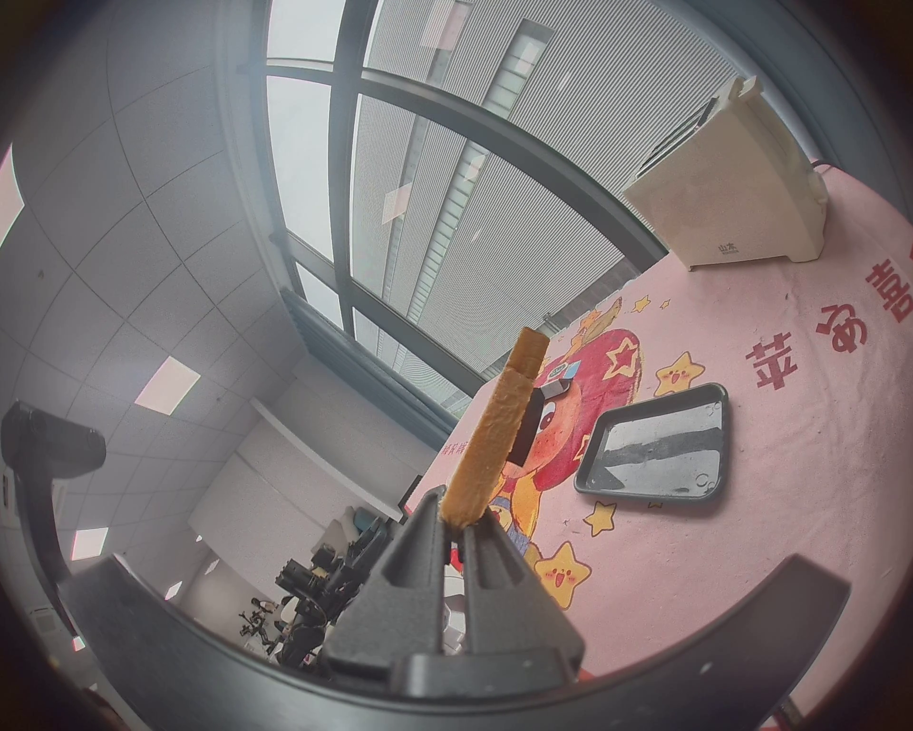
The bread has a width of 1.3 centimetres.
